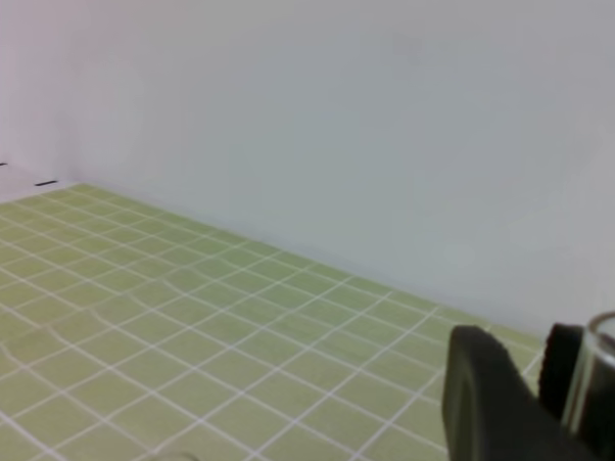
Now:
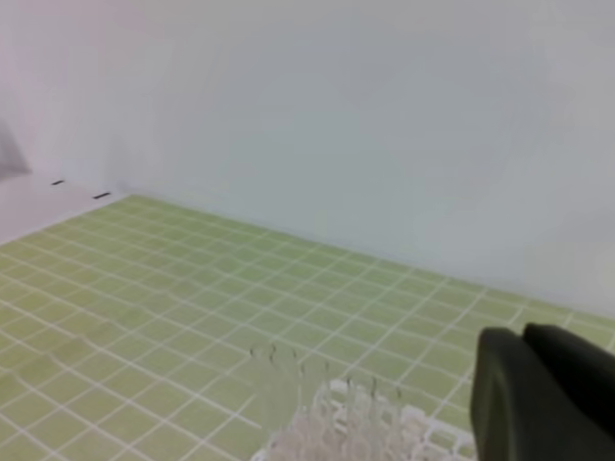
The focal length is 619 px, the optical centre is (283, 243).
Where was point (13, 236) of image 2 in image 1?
out of view
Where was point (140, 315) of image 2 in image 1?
[47, 340]
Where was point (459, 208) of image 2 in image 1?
[512, 225]
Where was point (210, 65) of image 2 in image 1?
[189, 19]
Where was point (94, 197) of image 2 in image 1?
[36, 184]
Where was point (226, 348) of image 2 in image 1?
[162, 402]
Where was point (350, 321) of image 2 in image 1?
[352, 374]
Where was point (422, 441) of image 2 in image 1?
out of view
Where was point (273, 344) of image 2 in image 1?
[234, 403]
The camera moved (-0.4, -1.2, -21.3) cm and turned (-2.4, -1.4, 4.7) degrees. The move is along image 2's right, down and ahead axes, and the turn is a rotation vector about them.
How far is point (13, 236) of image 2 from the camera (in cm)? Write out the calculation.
Same point in image 1: out of view, so can't triangulate
Estimated depth ≈ 96.7 cm
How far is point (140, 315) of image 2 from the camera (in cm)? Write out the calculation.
Same point in image 1: (47, 340)
Lens distortion: small
Corrected for the turn = (47, 340) rotated by (2.4, 1.4, -4.7) degrees = (73, 331)
Shift in x = 73 - 140 = -67 px
Pixels from centre = 73 - 283 = -210 px
Depth = (focal length · move right - pixels from centre · move ahead) / shift = (619 · (-0.4) - (-210) · (-21.3)) / (-67) = (-247.6 - 4473) / (-67) = -4720.6 / (-67) = 70.5 cm
